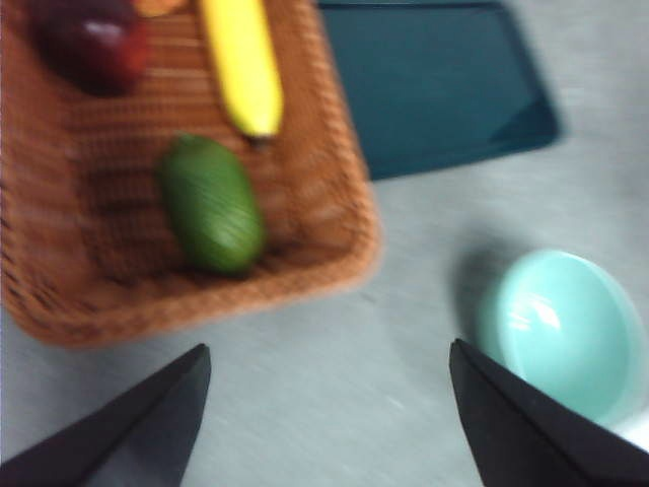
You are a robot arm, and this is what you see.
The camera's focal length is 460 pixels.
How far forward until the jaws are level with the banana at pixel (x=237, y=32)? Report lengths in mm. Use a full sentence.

The banana at pixel (x=237, y=32) lies ahead of the gripper tips, along the gripper axis, by 222 millimeters.

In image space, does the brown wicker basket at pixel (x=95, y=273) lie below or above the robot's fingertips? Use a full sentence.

In the camera image, the brown wicker basket at pixel (x=95, y=273) is above the robot's fingertips.

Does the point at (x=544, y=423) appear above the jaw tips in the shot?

No.

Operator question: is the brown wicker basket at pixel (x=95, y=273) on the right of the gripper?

no

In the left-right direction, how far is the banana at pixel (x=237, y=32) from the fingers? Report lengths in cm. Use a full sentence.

The off-center distance of the banana at pixel (x=237, y=32) from the gripper centerline is 6.2 centimeters to the left.

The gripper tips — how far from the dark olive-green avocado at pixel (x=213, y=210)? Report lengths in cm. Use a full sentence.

Measured from the fingertips, the dark olive-green avocado at pixel (x=213, y=210) is 15.2 centimeters away.

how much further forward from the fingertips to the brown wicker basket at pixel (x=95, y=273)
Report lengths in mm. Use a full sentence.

Depth-wise, along the approach, the brown wicker basket at pixel (x=95, y=273) lies in front of the fingers by 144 millimeters.

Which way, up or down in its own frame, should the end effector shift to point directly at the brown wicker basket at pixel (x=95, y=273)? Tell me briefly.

The gripper should go down.

